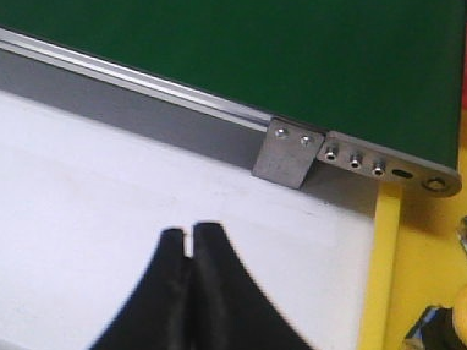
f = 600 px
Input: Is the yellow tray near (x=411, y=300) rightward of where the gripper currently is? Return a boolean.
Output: true
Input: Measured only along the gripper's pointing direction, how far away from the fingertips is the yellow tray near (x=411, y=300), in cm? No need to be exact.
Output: approx. 21cm
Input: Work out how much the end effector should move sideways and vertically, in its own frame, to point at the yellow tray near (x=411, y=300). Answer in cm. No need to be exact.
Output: 13cm right, 17cm down
